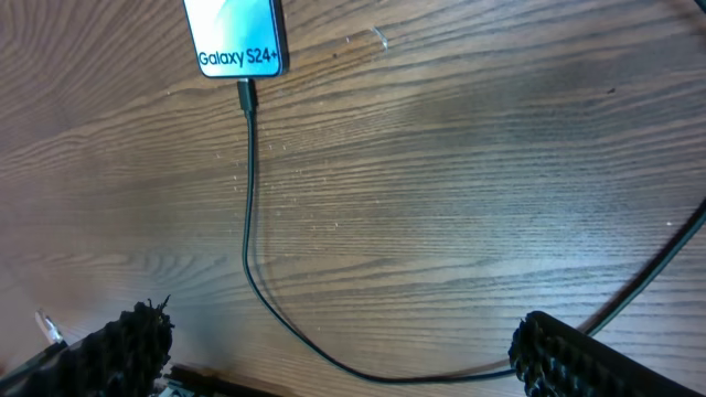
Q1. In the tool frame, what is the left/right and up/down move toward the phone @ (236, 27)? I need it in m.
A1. Left by 0.075m and up by 0.076m

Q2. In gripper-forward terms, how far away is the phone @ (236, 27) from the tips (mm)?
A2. 183mm

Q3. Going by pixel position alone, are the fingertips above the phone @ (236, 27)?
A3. No

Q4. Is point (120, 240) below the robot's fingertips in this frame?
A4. No

